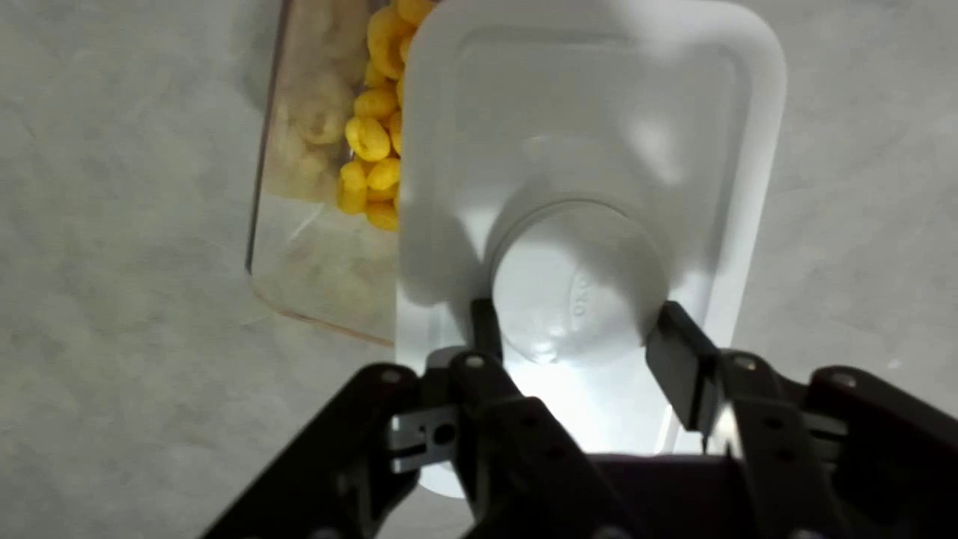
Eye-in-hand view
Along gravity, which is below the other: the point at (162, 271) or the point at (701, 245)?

the point at (162, 271)

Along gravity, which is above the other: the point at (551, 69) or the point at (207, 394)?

the point at (551, 69)

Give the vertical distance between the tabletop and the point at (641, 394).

about 22cm

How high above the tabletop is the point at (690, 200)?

about 21cm

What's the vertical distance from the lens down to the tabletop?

about 38cm

